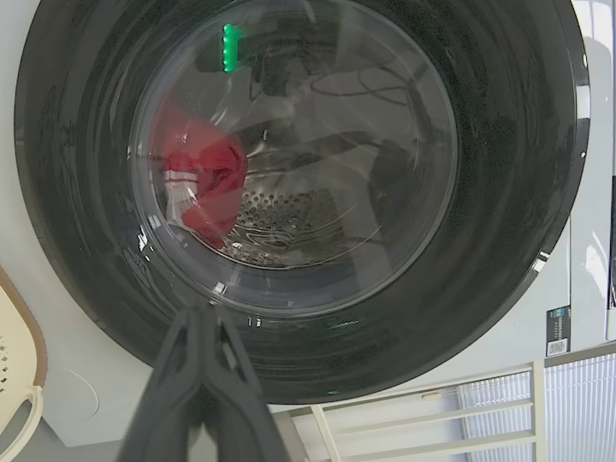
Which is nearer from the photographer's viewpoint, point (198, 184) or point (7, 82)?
point (7, 82)

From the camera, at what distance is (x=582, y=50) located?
32.5 centimetres

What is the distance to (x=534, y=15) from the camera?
30.9 centimetres

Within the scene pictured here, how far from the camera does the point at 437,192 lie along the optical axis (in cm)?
40.0

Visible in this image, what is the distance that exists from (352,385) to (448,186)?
21.2 centimetres

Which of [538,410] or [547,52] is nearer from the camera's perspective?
[547,52]

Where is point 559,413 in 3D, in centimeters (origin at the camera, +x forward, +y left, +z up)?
(158.5, -84.5, -62.7)

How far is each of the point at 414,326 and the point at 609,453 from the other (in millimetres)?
1740

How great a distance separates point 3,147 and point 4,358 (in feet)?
0.773

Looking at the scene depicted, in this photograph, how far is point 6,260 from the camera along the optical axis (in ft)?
1.304

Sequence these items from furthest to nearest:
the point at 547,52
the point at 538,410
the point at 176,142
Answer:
the point at 538,410
the point at 176,142
the point at 547,52

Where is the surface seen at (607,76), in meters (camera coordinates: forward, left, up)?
(0.376, -0.231, 0.121)

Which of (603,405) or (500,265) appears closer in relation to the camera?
(500,265)

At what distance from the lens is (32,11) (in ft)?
0.987

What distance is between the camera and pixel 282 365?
0.430 meters

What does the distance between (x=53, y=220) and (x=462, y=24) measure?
0.360 m

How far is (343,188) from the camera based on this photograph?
1.437 feet

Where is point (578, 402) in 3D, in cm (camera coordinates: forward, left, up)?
(156.9, -89.6, -57.9)

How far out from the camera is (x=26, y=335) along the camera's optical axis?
0.403 meters

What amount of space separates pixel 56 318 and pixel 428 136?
1.421 feet

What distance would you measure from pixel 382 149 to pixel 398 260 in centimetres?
10.6

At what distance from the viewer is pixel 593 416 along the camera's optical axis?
5.233 feet

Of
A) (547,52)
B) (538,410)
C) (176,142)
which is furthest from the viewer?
(538,410)
